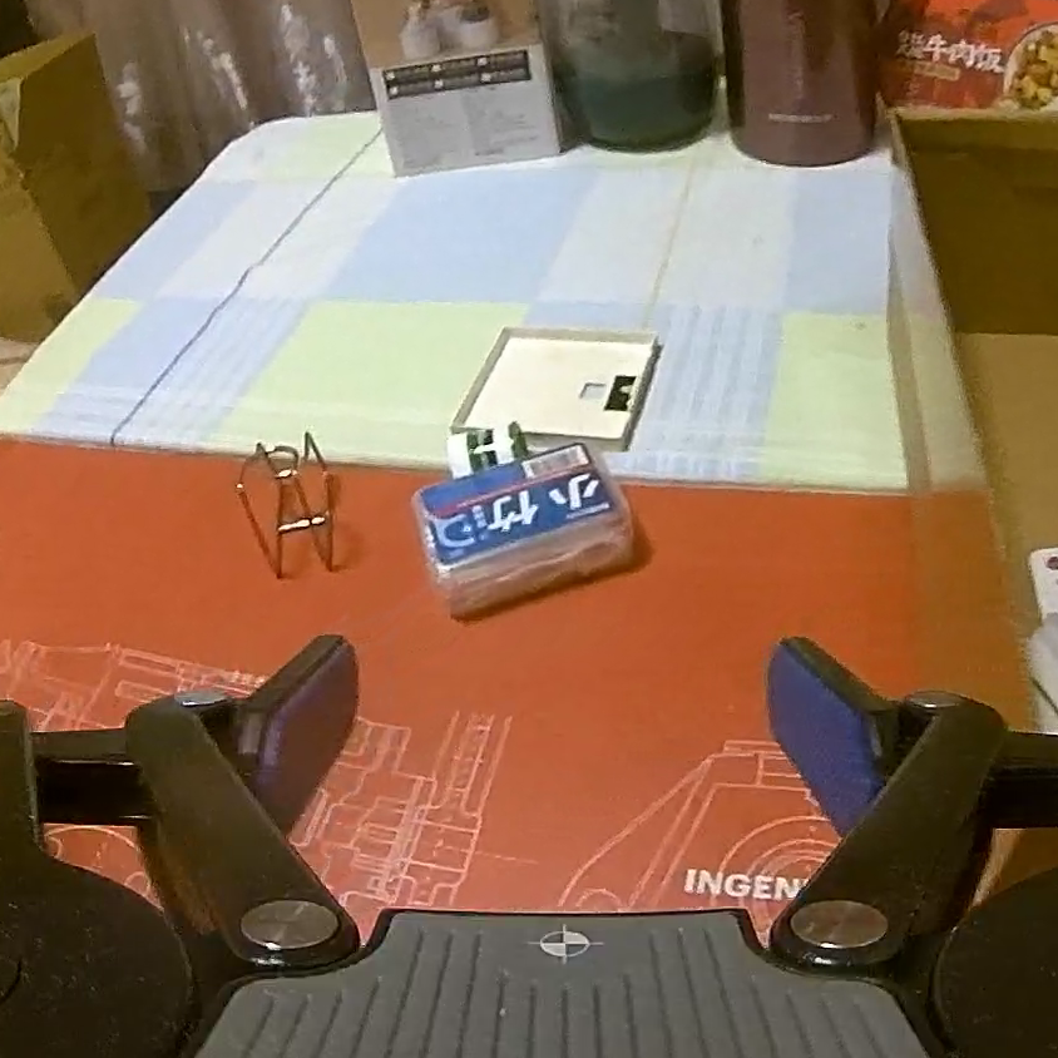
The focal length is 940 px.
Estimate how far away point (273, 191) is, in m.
0.720
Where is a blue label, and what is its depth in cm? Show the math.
Position in the image: (492, 510)
Opposite edges: (428, 530), (604, 478)
Span in pixels = sqrt((604 - 428)^2 + (530 - 478)^2) = 184 px
Physical span: about 7.5 cm
Depth = focal length * physical span / span in pixels = 940 * 7.5 / 184 = 38.3 cm
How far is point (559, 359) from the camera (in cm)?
50.0
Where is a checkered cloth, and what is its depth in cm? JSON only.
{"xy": [317, 295], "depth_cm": 59.0}
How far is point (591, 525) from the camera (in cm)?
37.5
